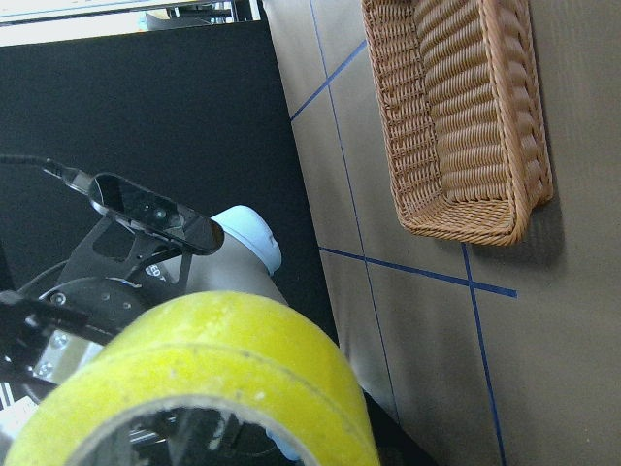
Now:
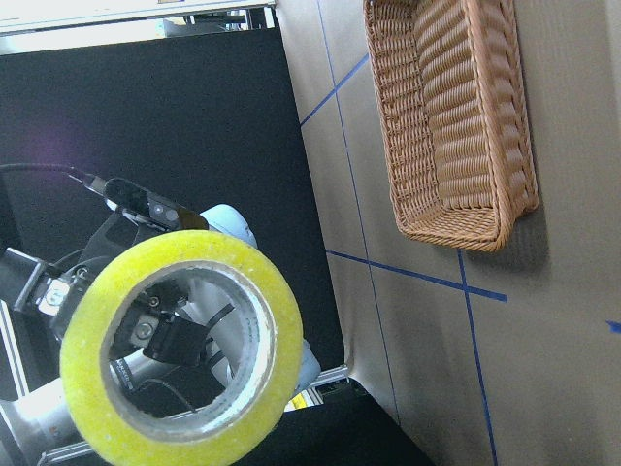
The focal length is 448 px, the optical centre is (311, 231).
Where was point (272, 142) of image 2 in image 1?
[262, 137]
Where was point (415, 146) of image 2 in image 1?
[417, 136]
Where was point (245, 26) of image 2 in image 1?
[231, 19]
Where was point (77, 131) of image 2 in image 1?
[59, 129]
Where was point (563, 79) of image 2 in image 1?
[581, 60]
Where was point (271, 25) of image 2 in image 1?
[257, 18]
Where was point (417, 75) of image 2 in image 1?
[418, 62]
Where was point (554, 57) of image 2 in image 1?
[571, 37]
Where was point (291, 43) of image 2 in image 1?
[280, 35]
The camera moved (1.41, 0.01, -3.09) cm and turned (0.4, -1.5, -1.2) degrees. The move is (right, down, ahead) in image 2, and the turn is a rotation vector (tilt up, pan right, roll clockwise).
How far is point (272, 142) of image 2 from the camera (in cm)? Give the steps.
Match in image 1: (262, 137)
Lens distortion: small
Corrected for the turn = (262, 137) rotated by (-0.4, 1.5, 1.2) degrees = (276, 140)
Disparity in x = 276 - 272 = 4 px, too small to triangulate
Depth by eye ~ 140.4 cm
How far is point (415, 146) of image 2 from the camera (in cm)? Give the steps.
Match in image 1: (417, 136)
Lens distortion: small
Corrected for the turn = (417, 136) rotated by (-0.4, 1.5, 1.2) degrees = (431, 141)
Disparity in x = 431 - 415 = 16 px
Pixels from centre = 431 - 311 = 120 px
Depth = (focal length * move right - pixels from centre * move ahead) / disparity = (448 * 1.41 - 120 * (-3.09)) / 16 = (631.68 - (-370.8)) / 16 = 1002.48 / 16 = 62.7 cm
